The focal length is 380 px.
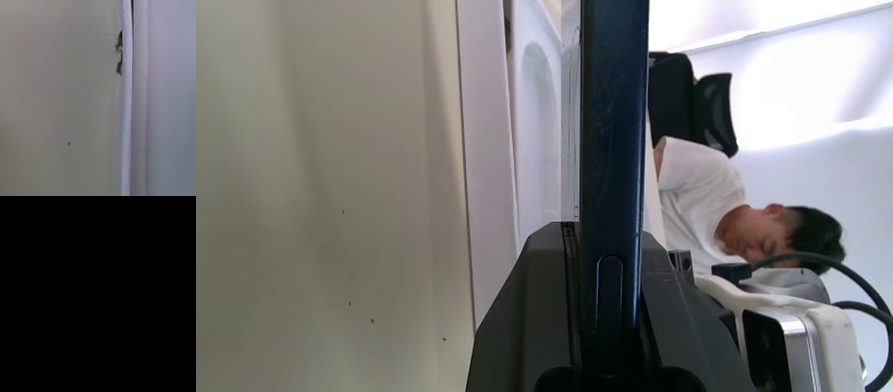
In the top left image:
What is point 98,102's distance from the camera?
11.5 cm

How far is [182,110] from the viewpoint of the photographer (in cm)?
11.2

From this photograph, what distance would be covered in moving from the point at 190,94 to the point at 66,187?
0.143 ft

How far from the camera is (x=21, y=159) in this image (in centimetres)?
11.0

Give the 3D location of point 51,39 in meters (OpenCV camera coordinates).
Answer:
(-0.014, -0.018, 0.119)

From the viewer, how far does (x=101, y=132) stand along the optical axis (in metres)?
0.112

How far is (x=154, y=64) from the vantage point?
0.113m

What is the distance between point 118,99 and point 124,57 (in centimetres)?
1.3

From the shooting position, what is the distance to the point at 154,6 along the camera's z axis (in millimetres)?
114

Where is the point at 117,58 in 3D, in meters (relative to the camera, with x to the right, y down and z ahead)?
(0.006, -0.012, 0.118)

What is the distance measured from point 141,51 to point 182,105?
1.9 centimetres

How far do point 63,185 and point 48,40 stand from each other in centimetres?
4.4

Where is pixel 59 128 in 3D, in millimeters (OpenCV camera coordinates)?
(-11, 9, 113)

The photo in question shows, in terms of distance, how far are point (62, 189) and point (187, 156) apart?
0.035 meters

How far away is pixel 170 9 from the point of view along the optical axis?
0.378 ft

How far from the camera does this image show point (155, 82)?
0.112 m

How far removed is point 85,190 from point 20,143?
0.074 ft

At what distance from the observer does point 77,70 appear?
117 millimetres
